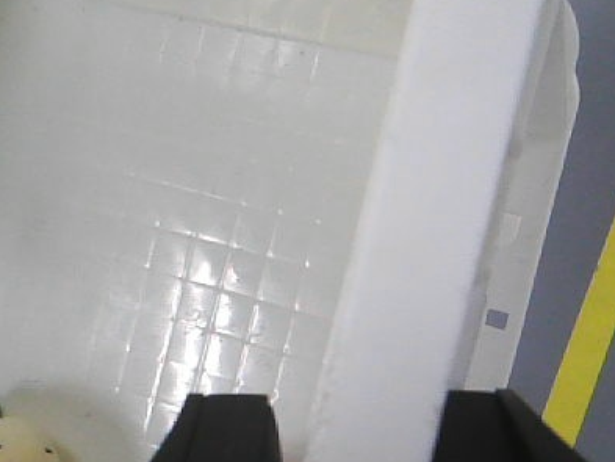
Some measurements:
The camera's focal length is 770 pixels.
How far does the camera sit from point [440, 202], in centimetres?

9 cm.

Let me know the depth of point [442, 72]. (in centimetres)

9 cm.

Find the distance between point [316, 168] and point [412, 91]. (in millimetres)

249 mm.

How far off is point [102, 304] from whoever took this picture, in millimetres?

362 mm.

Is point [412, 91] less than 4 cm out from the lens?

No.

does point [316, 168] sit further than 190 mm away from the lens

Yes.

